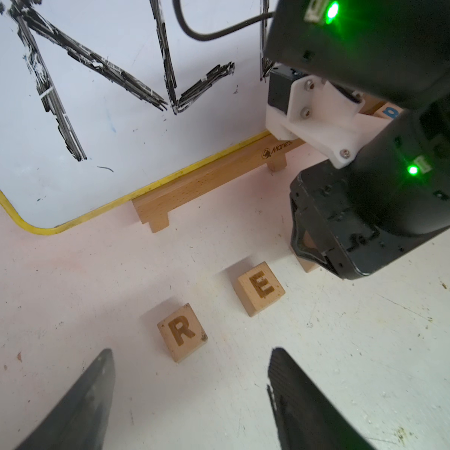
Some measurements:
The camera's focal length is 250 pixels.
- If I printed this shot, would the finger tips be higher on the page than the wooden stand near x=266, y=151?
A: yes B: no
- B
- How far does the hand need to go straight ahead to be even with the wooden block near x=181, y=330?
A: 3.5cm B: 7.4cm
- B
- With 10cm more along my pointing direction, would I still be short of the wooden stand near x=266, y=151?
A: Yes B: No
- A
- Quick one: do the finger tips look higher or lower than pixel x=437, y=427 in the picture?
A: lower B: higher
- B
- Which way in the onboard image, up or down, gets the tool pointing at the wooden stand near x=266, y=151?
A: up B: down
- A
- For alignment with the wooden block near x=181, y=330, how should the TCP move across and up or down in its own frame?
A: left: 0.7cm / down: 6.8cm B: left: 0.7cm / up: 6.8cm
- A
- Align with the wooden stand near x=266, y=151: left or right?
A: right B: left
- A
